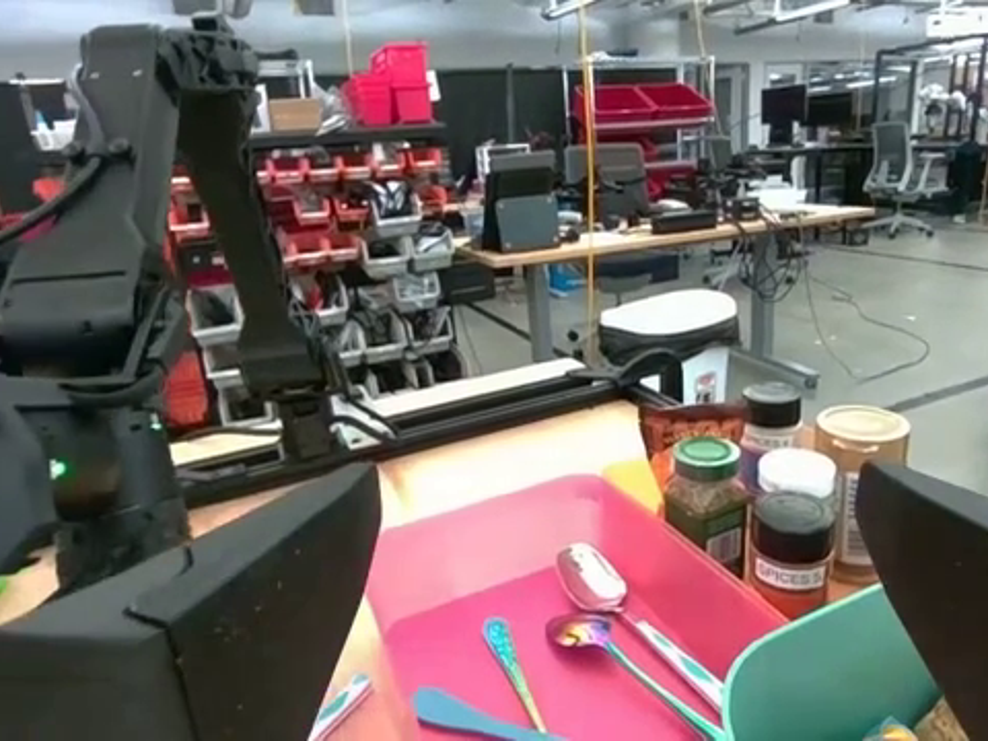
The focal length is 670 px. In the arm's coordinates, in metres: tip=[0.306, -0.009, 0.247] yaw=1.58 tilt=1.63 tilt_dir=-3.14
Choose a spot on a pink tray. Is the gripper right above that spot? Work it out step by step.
Pink tray: at (464, 565)
Spot straight below the gripper: below the picture
Offset right in the picture: about -0.101 m
Offset up in the picture: about 0.317 m
Picture right, in the arm's axes = (cos(yaw), sin(yaw)) = (cos(1.58), sin(1.58)) = (-0.009, 1.000)
Picture up, in the arm's axes = (-sin(yaw), cos(yaw)) = (-1.000, -0.009)
Move = offset right * picture right + offset up * picture up = -0.101 * (-0.009, 1.000) + 0.317 * (-1.000, -0.009) = (-0.316, -0.104) m
Target = tip + move = (0.306, -0.009) + (-0.316, -0.104) = (-0.010, -0.113) m
Length of the move = sqrt((-0.316)^2 + (-0.104)^2) = 0.333 m
Lined up (within 0.02 m)? 0.333 >= 0.02, so no
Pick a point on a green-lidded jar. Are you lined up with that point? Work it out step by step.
Green-lidded jar: at (702, 495)
Spot straight below the gripper: below the picture
Offset right in the picture: about 0.066 m
Offset up in the picture: about 0.286 m
Picture right, in the arm's axes = (cos(yaw), sin(yaw)) = (cos(1.58), sin(1.58)) = (-0.009, 1.000)
Picture up, in the arm's axes = (-sin(yaw), cos(yaw)) = (-1.000, -0.009)
Move = offset right * picture right + offset up * picture up = 0.066 * (-0.009, 1.000) + 0.286 * (-1.000, -0.009) = (-0.287, 0.063) m
Target = tip + move = (0.306, -0.009) + (-0.287, 0.063) = (0.019, 0.054) m
Length of the move = sqrt((-0.287)^2 + 0.063^2) = 0.294 m
Lined up (within 0.02 m)? 0.294 >= 0.02, so no
